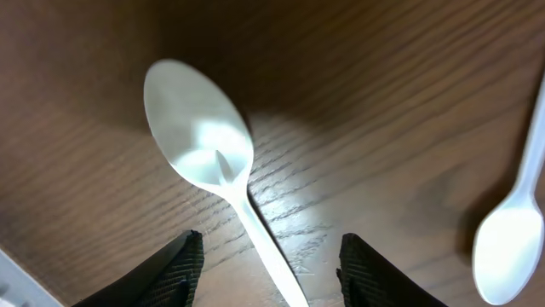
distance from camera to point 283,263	6.1 in.
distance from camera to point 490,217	5.7 in.
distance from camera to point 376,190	5.6 in.
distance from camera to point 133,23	4.3 in.
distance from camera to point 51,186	5.2 in.
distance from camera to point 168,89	4.3 in.
